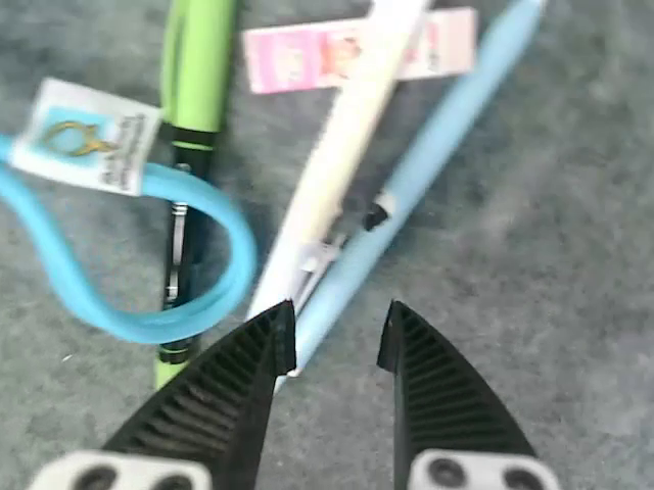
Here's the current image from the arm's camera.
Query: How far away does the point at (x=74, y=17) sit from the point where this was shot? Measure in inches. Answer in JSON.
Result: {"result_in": 5.1}
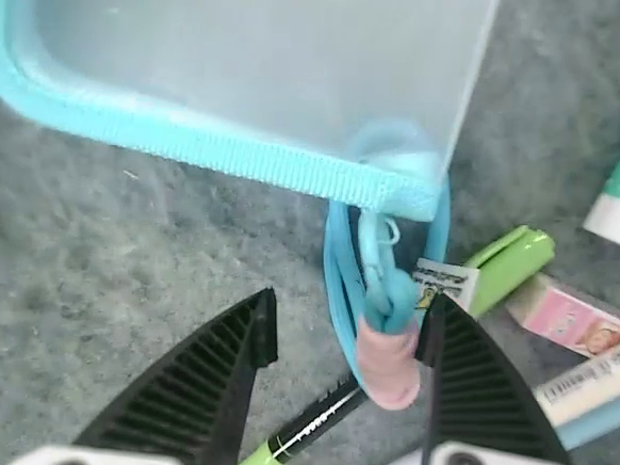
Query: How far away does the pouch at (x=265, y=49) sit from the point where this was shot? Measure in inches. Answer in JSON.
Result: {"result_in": 5.5}
